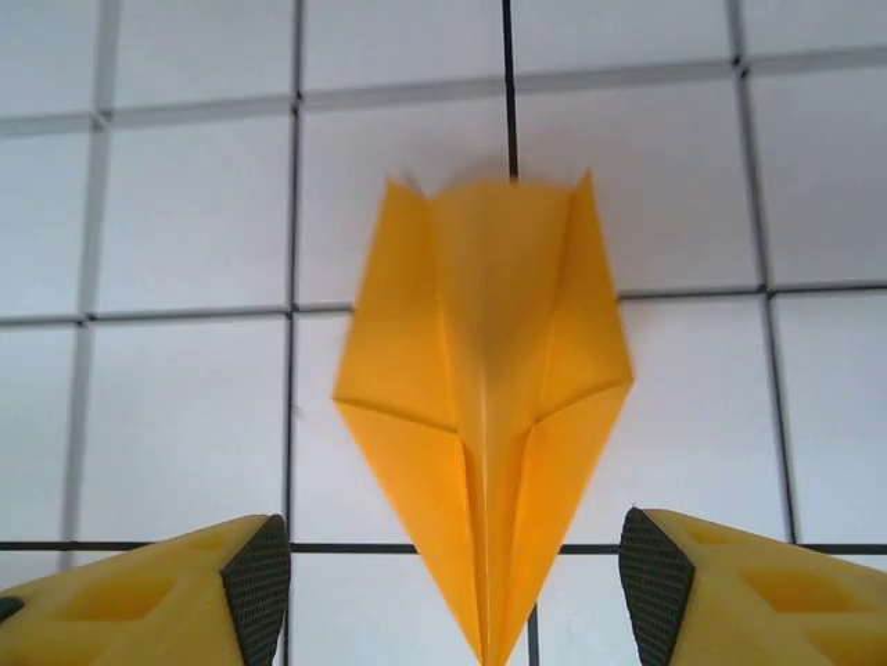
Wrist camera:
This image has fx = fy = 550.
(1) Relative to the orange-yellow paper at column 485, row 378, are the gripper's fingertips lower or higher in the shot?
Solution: Lower.
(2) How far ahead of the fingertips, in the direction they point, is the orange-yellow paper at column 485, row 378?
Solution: 11.2 cm.
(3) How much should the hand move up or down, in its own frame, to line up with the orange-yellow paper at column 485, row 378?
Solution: 3.4 cm down.
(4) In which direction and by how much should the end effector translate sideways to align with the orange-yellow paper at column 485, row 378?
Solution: 1.4 cm right.
